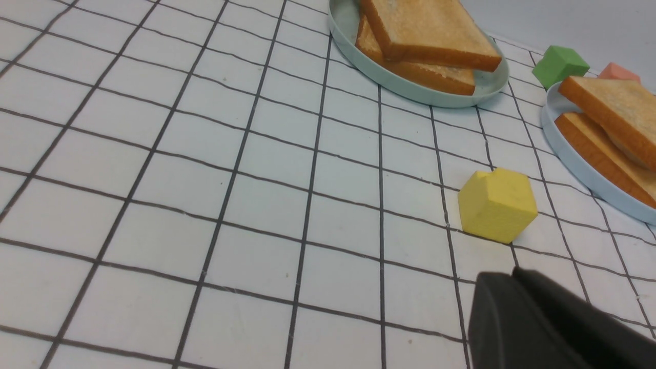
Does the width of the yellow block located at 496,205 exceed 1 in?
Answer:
yes
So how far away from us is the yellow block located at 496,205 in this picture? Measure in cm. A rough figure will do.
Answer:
29 cm
